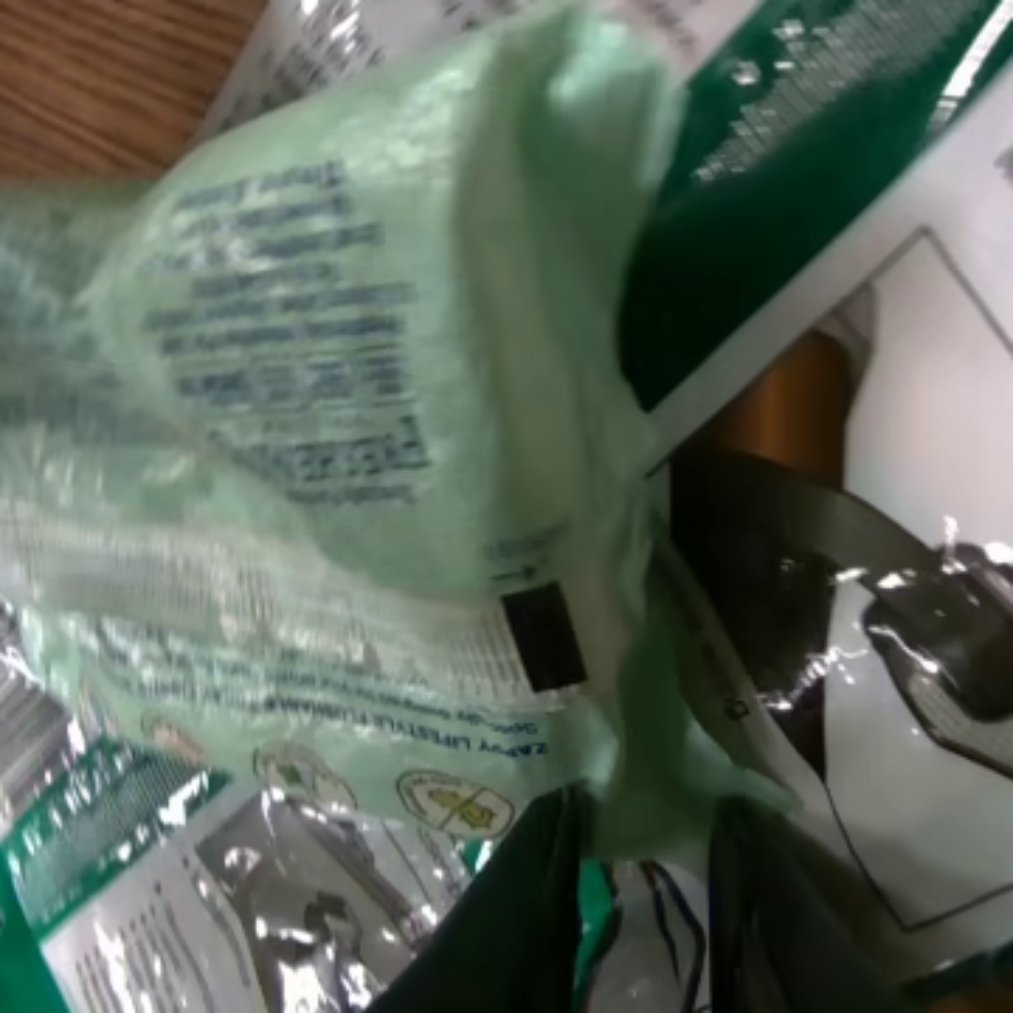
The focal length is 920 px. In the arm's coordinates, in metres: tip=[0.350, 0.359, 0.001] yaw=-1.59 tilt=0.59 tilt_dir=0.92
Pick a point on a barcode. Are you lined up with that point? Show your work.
Barcode: pixel (32, 741)
Going straight down, the gripper lands at: (644, 839)
Offset right in the picture: about -0.129 m
Offset up in the picture: about -0.014 m, after correcting for the viewing angle (in raw pixels, the point is above the landing spot)
Picture right, in the arm's axes = (cos(yaw), sin(yaw)) = (cos(-1.59), sin(-1.59)) = (-0.019, -1.000)
Picture up, in the arm's axes = (-sin(yaw), cos(yaw)) = (1.000, -0.019)
Move = offset right * picture right + offset up * picture up = -0.129 * (-0.019, -1.000) + (-0.014) * (1.000, -0.019) = (-0.012, 0.129) m
Target = tip + move = (0.350, 0.359) + (-0.012, 0.129) = (0.338, 0.488) m
Distance to move = sqrt((-0.012)^2 + 0.129^2) = 0.130 m
Lined up (within 0.02 m)? 0.130 >= 0.02, so no
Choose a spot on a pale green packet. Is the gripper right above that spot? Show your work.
Pale green packet: pixel (271, 434)
Going straight down, the gripper lands at: (644, 839)
Offset right in the picture: about -0.020 m
Offset up in the picture: about 0.042 m
Picture right, in the arm's axes = (cos(yaw), sin(yaw)) = (cos(-1.59), sin(-1.59)) = (-0.019, -1.000)
Picture up, in the arm's axes = (-sin(yaw), cos(yaw)) = (1.000, -0.019)
Move = offset right * picture right + offset up * picture up = -0.020 * (-0.019, -1.000) + 0.042 * (1.000, -0.019) = (0.042, 0.019) m
Target = tip + move = (0.350, 0.359) + (0.042, 0.019) = (0.392, 0.378) m
Distance to move = sqrt(0.042^2 + 0.019^2) = 0.046 m
Lined up (within 0.02 m)? 0.046 >= 0.02, so no
